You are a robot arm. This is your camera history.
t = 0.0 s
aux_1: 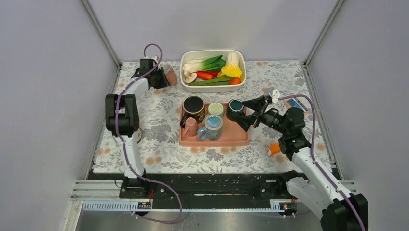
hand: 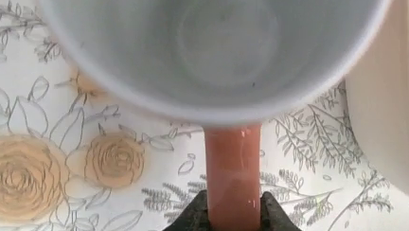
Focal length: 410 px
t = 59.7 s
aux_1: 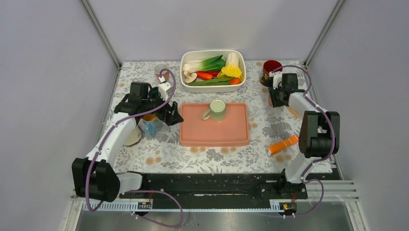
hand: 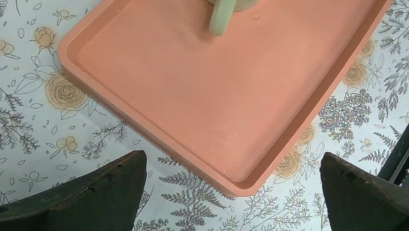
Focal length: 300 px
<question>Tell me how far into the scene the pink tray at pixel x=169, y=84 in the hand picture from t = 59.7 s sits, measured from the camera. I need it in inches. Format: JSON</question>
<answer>{"result_in": 12.0}</answer>
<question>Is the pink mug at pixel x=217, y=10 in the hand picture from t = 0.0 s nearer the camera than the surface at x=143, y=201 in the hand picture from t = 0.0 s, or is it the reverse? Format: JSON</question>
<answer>{"result": "pink mug at pixel x=217, y=10 in the hand picture from t = 0.0 s"}</answer>
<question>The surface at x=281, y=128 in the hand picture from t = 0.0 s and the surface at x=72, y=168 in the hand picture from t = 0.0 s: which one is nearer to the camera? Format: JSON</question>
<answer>{"result": "surface at x=72, y=168 in the hand picture from t = 0.0 s"}</answer>
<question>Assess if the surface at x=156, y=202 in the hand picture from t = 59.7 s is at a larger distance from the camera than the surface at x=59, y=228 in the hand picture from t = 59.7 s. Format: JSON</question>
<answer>{"result": true}</answer>
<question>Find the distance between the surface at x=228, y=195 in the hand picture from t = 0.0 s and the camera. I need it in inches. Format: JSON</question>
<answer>{"result_in": 4.5}</answer>
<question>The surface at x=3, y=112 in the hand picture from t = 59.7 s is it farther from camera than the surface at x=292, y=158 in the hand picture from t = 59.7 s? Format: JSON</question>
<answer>{"result": false}</answer>
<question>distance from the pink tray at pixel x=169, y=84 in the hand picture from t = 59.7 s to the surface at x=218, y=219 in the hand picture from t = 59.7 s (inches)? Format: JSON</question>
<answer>{"result_in": 5.9}</answer>
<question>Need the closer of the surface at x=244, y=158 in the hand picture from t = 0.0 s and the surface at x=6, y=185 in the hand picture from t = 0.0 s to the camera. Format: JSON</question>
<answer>{"result": "surface at x=244, y=158 in the hand picture from t = 0.0 s"}</answer>
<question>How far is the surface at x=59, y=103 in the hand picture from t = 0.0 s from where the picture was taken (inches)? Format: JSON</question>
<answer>{"result_in": 7.2}</answer>
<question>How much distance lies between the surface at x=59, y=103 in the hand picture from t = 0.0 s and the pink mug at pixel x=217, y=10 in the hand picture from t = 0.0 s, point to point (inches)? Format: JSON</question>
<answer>{"result_in": 3.3}</answer>
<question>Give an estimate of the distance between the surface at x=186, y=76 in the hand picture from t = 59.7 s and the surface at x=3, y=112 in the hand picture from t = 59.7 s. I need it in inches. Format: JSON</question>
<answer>{"result_in": 6.7}</answer>
